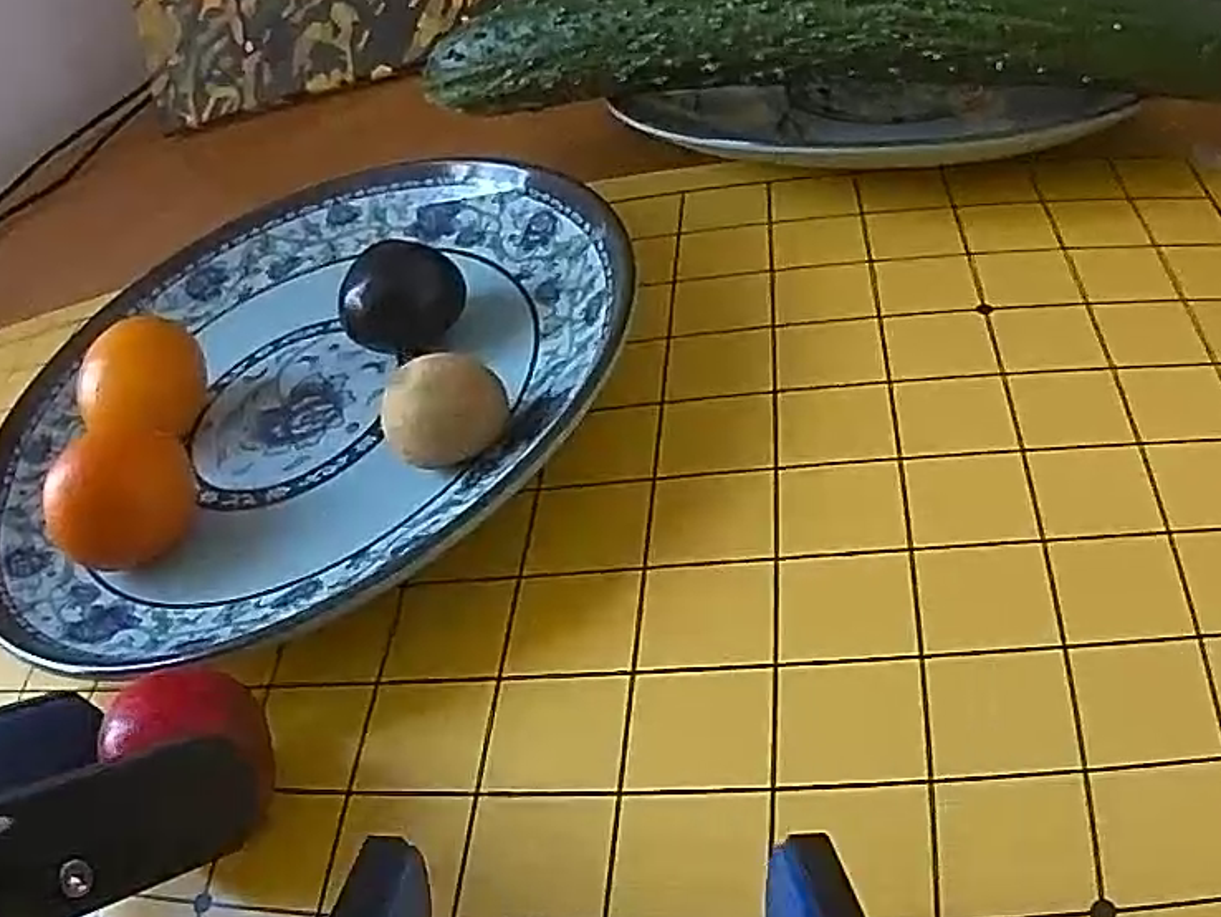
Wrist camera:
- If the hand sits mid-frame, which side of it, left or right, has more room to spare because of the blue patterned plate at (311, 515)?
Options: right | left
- right
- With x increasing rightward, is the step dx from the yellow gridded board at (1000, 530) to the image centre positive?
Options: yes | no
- no
